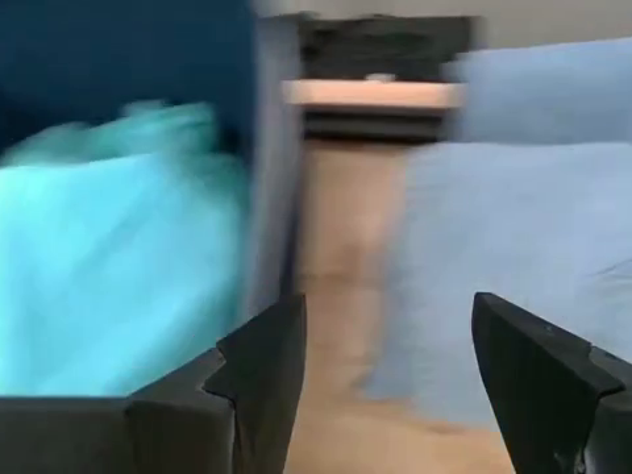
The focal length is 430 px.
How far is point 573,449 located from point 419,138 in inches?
9.26

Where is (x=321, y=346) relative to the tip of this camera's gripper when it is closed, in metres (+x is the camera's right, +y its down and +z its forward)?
(-0.015, 0.054, 0.175)

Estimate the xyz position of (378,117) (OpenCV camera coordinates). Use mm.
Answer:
(42, -79, 279)

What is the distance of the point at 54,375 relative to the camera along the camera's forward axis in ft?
0.609

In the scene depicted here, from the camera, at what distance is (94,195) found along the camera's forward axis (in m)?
0.207

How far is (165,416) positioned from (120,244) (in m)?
0.179

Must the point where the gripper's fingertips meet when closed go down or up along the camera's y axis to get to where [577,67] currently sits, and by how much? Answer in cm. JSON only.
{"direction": "up", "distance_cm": 11.2}

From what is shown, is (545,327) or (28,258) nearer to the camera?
(545,327)

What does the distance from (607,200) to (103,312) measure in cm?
23.7

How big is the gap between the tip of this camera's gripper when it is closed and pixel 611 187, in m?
0.150

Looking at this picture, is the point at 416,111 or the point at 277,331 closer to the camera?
the point at 277,331

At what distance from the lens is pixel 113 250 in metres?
0.204

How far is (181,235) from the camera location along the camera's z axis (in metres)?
0.213

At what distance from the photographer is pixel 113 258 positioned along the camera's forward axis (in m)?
0.203

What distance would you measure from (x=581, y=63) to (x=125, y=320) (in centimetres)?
26.7

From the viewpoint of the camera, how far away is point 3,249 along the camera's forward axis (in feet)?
0.636

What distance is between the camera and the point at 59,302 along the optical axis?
0.195 metres

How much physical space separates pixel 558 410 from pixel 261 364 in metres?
0.048

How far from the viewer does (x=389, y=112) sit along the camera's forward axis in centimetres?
27.4

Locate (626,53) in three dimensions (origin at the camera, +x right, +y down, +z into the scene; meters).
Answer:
(0.167, -0.099, 0.215)

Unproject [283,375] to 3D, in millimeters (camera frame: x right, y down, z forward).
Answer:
(-6, 27, 84)

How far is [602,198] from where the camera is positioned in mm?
188

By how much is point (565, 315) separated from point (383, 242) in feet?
0.392

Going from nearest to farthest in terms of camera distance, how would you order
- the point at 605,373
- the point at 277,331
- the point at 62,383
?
the point at 605,373 < the point at 277,331 < the point at 62,383

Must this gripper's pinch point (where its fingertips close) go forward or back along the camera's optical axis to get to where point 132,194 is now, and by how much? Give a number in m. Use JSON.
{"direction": "forward", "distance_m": 0.104}

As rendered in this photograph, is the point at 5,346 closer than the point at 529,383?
No

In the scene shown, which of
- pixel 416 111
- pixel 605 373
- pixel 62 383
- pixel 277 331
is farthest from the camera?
pixel 416 111
